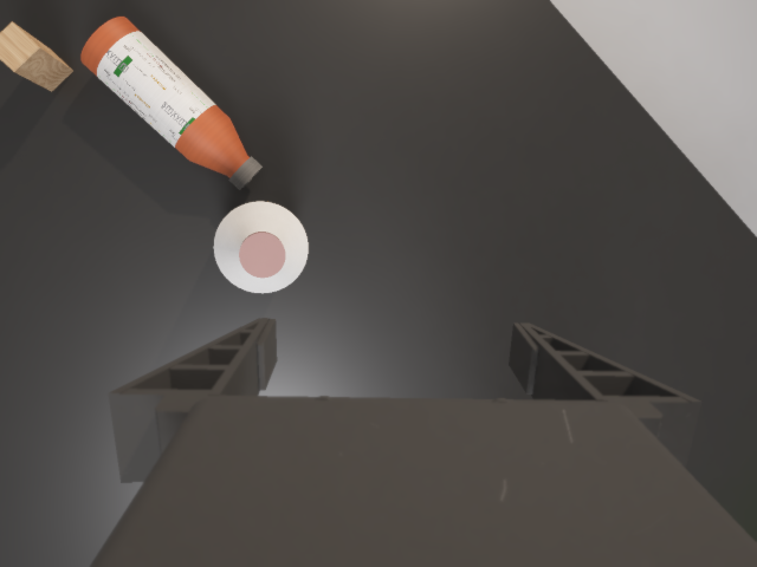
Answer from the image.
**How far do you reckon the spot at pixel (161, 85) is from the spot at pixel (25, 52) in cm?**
9.1

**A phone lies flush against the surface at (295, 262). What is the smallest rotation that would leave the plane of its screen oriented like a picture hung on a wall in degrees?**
33

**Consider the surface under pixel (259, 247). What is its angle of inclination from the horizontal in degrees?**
0

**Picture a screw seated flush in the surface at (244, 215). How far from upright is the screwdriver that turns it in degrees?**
57

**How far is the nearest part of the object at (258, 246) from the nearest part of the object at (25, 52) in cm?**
17.6

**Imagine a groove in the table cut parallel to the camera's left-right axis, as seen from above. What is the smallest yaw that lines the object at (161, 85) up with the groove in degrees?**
44

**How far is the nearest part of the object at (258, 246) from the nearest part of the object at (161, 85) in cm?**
1.3

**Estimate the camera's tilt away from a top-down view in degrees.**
17

